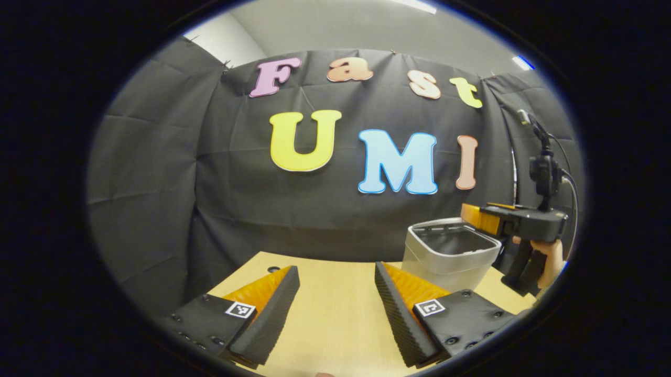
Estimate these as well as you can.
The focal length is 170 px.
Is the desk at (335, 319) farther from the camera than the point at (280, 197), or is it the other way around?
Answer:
The point at (280, 197)
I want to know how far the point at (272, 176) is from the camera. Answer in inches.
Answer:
Around 30.0 in
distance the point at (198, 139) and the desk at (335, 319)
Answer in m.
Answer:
Around 1.241 m
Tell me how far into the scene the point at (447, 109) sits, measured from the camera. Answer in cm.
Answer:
Around 63.7 cm
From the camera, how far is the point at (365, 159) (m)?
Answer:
Around 0.728 m
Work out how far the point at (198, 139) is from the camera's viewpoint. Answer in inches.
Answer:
Around 29.0 in
